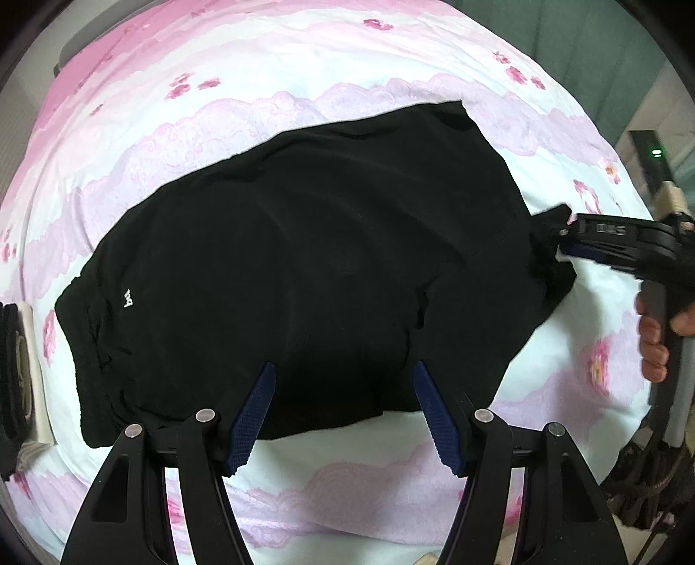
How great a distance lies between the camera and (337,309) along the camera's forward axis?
0.616 ft

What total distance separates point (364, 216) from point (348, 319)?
0.270ft

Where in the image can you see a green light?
(656, 152)

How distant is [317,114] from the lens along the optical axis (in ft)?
0.81

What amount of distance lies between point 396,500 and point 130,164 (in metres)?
0.46

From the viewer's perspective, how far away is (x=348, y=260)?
0.645 ft

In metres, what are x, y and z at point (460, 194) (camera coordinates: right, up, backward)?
(0.108, 0.094, -0.221)

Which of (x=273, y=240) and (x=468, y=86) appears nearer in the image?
(x=273, y=240)

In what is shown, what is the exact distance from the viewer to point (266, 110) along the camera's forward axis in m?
0.24

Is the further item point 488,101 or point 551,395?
point 488,101

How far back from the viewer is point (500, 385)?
0.656ft

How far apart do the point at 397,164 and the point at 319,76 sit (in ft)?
0.62

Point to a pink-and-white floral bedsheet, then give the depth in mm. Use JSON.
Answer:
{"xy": [348, 65], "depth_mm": 269}

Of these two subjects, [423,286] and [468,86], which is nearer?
[423,286]

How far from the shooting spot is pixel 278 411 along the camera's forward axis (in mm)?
183

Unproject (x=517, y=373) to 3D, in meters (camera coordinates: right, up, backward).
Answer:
(0.160, -0.073, -0.203)

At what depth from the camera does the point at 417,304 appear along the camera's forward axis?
7.77 inches

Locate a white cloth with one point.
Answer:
[34,395]

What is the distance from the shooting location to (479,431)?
70mm

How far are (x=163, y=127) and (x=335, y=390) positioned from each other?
35.9 cm
